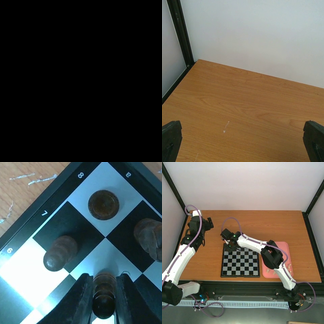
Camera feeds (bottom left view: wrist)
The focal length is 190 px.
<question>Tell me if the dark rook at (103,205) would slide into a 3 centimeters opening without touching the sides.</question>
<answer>yes</answer>
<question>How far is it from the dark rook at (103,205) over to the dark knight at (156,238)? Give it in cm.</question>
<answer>2.6 centimeters</answer>
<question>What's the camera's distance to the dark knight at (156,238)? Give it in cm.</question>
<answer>7.8 centimeters</answer>
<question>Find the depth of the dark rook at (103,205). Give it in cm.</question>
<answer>8.4 centimeters</answer>
